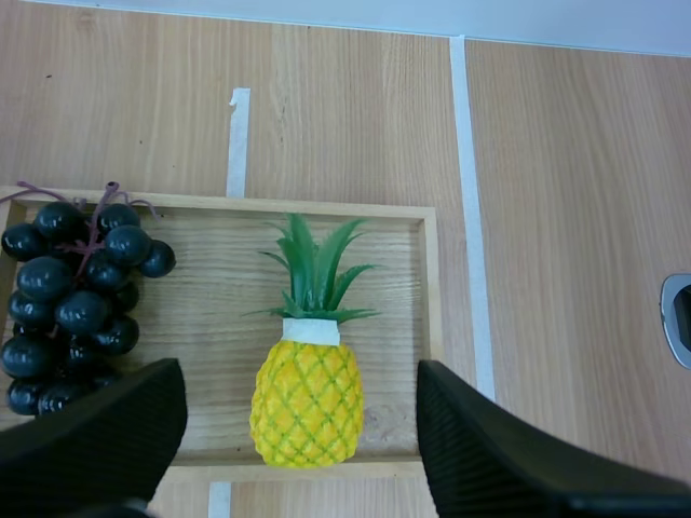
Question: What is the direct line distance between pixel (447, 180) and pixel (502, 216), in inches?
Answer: 1.9 in or so.

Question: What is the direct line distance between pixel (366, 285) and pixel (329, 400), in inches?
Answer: 3.5 in or so.

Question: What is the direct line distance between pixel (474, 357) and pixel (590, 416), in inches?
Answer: 3.4 in or so.

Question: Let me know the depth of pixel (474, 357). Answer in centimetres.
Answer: Looks like 27.5 cm.

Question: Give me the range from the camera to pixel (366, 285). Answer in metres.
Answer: I'd estimate 0.268 m.

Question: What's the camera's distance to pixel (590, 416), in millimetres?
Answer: Somewhere near 275 mm.

